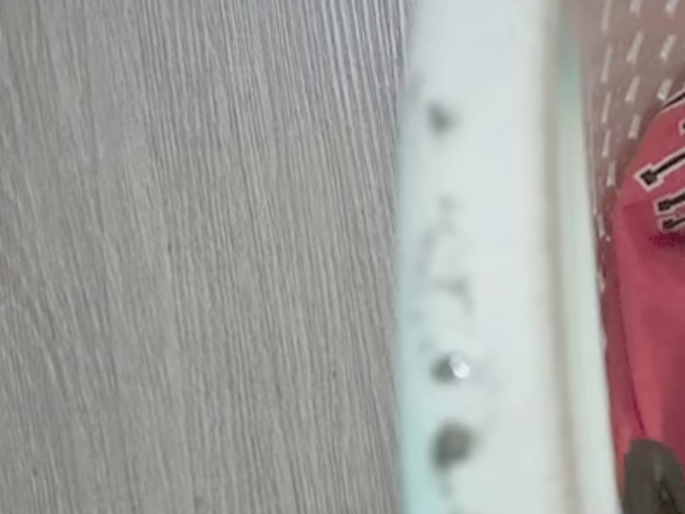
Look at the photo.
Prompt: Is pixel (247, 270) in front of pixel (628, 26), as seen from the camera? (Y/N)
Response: N

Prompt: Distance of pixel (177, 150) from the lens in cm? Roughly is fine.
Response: I'd say 41 cm.

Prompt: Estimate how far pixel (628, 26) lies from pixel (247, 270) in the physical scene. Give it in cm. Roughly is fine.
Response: I get 27 cm.

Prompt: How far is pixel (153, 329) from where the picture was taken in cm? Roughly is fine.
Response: Roughly 40 cm from the viewpoint.

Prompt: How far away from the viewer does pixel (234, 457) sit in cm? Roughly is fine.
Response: It's 39 cm away.

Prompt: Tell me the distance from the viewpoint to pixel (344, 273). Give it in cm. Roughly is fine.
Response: Close to 38 cm.

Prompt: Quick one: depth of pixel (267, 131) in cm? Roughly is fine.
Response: 40 cm or so.

